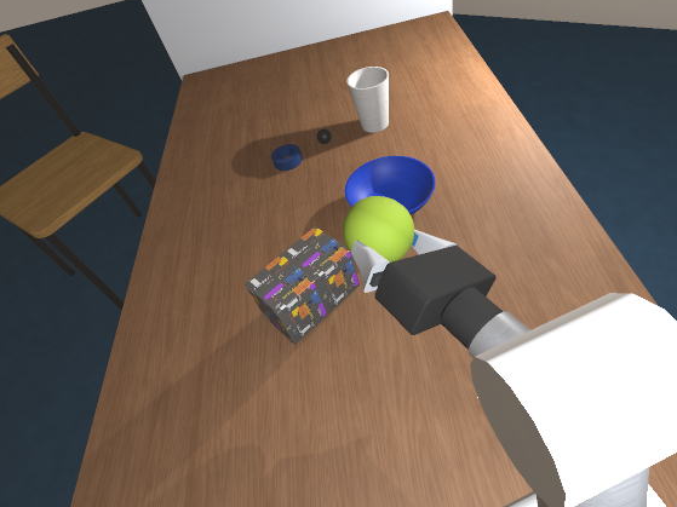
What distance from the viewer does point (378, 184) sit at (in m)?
0.74

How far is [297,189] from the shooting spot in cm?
78.7

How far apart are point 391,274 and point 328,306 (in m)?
0.18

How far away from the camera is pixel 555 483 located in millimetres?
179

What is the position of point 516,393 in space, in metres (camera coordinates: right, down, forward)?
(0.073, 0.057, 0.181)

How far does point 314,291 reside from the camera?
0.56 metres

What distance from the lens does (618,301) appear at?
0.667ft

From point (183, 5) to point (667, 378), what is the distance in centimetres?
119.7

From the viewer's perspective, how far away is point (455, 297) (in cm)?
42.5

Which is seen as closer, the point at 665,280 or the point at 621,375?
the point at 621,375

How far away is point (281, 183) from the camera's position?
0.81 meters

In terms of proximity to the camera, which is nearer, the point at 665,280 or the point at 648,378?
the point at 648,378

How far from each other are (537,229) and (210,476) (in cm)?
52.7

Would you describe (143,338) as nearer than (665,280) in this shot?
Yes

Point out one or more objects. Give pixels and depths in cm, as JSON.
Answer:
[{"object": "cup", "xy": [371, 97], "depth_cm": 78.3}, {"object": "box", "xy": [304, 283], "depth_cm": 54.6}, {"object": "bowl", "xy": [392, 182], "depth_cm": 73.9}]

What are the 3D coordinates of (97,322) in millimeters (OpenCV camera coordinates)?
(-928, 265, 1735)

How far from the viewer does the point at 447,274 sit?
444 millimetres

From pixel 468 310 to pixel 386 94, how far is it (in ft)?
1.69
